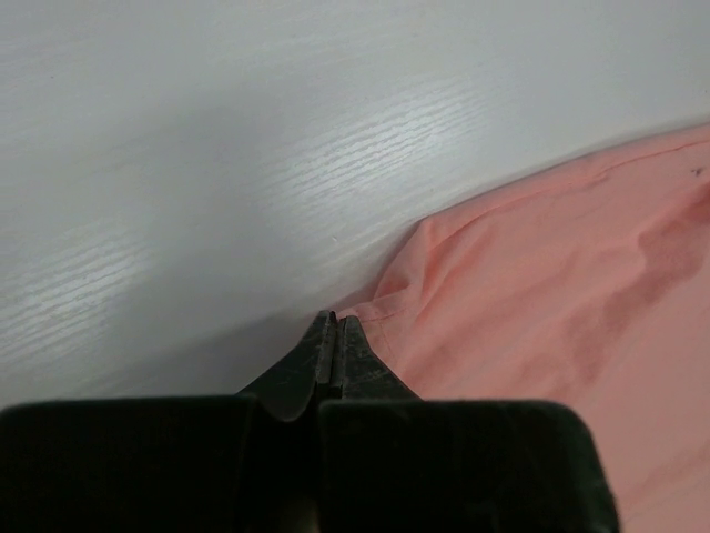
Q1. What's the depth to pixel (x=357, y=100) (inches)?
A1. 6.3 in or so.

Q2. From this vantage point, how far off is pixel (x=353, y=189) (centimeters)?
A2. Roughly 16.3 cm from the viewpoint.

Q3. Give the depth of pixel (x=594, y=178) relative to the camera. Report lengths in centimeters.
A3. I'd estimate 20.3 cm.

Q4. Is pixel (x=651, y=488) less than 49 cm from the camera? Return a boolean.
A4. True

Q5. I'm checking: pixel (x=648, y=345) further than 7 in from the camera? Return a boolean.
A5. True

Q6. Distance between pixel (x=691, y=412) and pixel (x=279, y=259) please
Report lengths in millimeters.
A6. It's about 262 mm.

